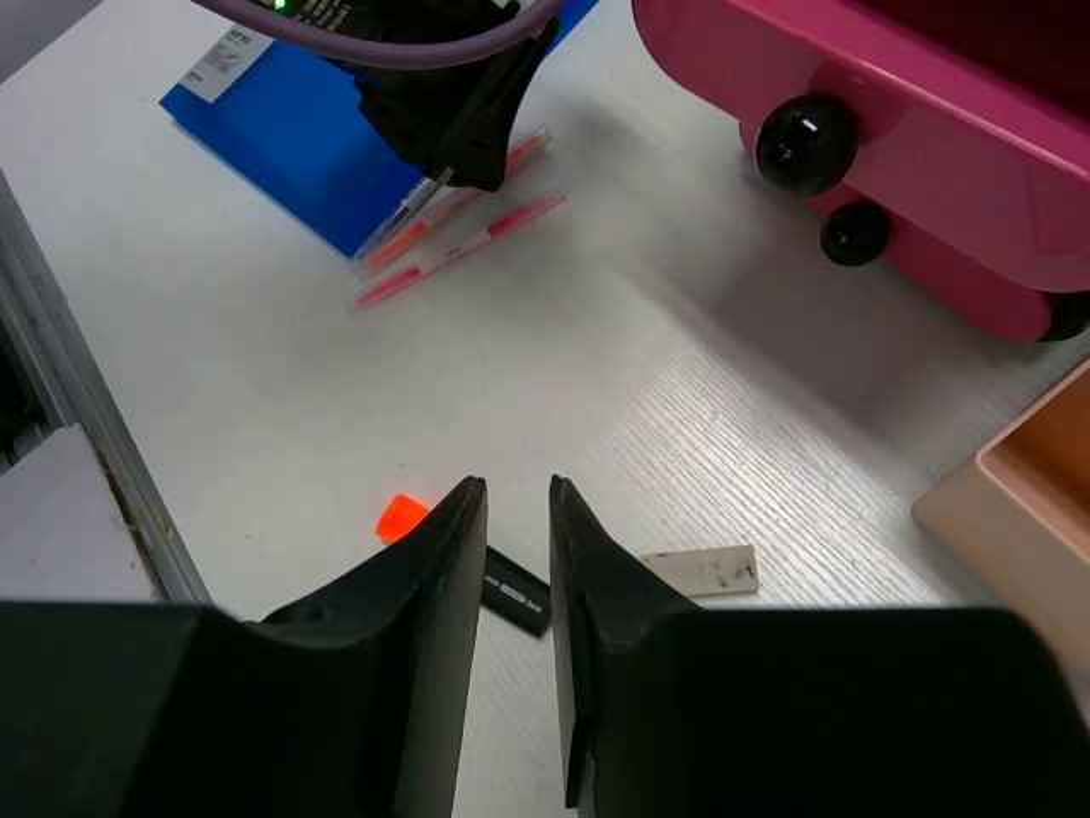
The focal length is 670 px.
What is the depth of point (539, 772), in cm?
30.7
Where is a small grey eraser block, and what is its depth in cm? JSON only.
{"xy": [705, 571], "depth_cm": 30.7}
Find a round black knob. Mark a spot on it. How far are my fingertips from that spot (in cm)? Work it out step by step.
Where the fingertips would meet: pixel (517, 493), depth ≈ 14.9 cm
Round black knob: pixel (808, 140), depth ≈ 20.0 cm
Forward = object depth − fingertip depth = 20.0 − 14.9 = 5.1 cm
Right of the fingertips ≈ 8.6 cm
Down from the fingertips ≈ -10.1 cm
Straight-line distance = √(forward² + right² + down²) = √(5.1² + 8.6² + (-10.1)²) = 14.2 cm
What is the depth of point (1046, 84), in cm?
21.2
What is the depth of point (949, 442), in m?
0.31
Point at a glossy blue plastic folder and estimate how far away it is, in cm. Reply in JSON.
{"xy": [290, 126], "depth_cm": 47.0}
